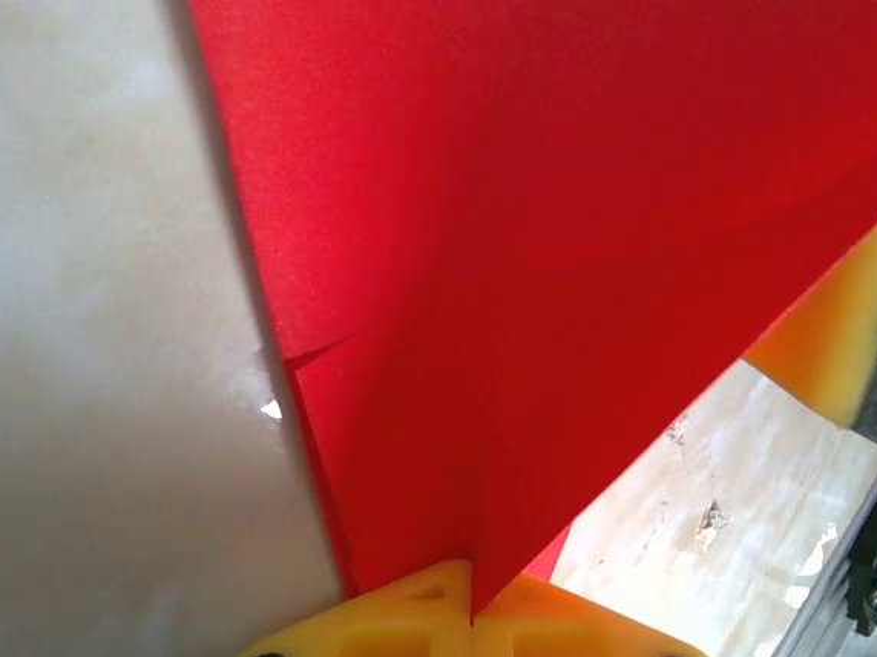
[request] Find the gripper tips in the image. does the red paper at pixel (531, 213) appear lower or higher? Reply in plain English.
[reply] The red paper at pixel (531, 213) is higher in the image.
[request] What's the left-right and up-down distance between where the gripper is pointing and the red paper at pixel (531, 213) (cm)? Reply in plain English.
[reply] Translate 0.7 cm to the right and 5.8 cm up.
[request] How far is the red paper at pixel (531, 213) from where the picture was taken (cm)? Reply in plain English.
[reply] Maybe 7.0 cm.
